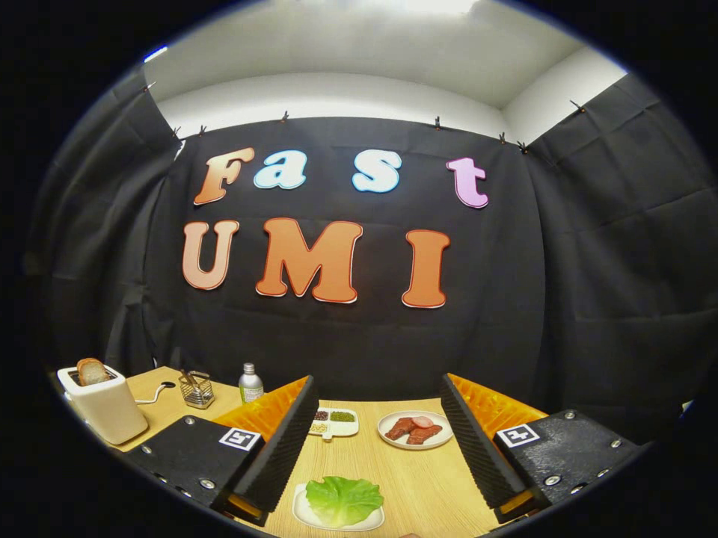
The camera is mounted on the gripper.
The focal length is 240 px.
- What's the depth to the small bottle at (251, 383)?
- Approximately 0.498 m.
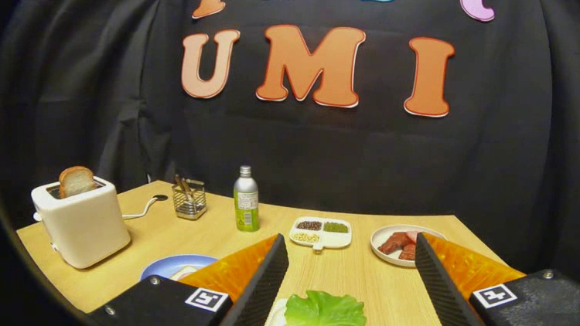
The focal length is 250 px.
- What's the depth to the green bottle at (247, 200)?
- Approximately 0.633 m.
